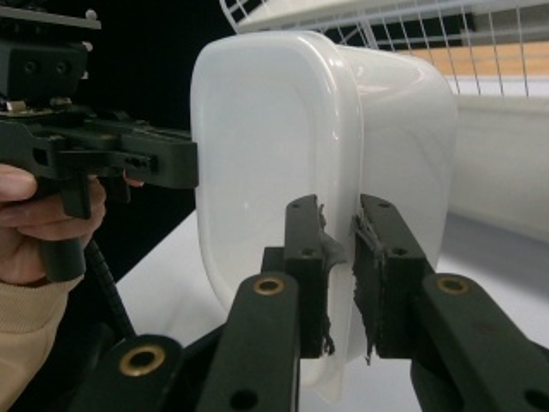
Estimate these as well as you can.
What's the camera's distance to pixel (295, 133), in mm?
121 millimeters
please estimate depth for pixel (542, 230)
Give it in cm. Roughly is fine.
26 centimeters
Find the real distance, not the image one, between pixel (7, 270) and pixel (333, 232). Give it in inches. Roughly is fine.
10 inches
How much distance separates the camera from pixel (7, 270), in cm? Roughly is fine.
26 centimeters
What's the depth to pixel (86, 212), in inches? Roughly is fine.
9 inches
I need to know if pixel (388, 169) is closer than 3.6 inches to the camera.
No
